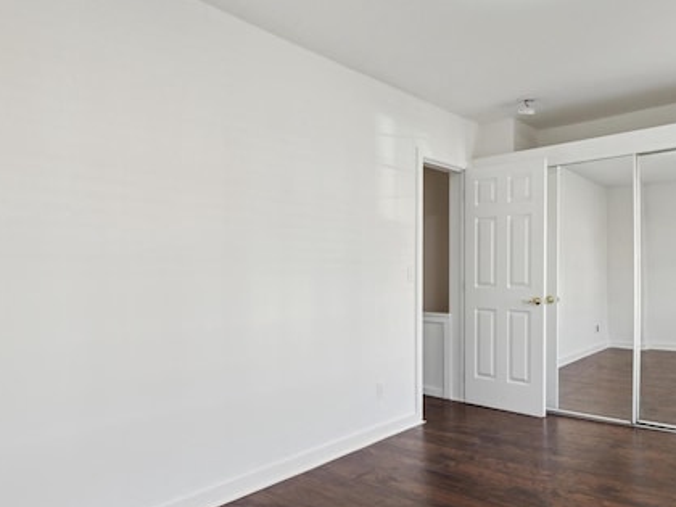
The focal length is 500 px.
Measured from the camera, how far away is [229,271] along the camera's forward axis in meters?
2.76

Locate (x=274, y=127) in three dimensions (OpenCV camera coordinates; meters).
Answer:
(-0.37, -0.74, 3.00)

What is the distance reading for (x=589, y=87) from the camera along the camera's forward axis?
3.73m

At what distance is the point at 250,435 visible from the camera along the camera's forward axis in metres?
2.83

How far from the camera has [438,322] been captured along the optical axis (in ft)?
15.5

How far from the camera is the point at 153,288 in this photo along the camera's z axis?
246 centimetres

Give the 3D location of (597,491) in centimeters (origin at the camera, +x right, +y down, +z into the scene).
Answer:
(140, 128, 261)

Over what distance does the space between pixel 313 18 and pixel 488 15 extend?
97cm

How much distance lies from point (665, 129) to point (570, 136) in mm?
1189

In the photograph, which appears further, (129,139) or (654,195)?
(654,195)

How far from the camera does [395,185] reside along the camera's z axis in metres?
3.81

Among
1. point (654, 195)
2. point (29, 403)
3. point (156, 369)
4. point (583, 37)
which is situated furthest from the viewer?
point (654, 195)

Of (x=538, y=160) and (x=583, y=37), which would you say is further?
(x=538, y=160)

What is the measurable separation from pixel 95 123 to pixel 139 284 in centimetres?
74

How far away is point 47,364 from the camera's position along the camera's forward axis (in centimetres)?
214

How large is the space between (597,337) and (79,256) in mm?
3914

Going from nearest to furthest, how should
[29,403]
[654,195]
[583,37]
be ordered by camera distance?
1. [29,403]
2. [583,37]
3. [654,195]

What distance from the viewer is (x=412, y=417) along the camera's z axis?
393cm

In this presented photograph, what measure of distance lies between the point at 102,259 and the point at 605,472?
9.73 feet

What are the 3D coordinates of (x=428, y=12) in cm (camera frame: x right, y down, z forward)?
(50, -132, 270)

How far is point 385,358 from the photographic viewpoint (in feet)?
12.3

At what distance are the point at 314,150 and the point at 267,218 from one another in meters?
0.59
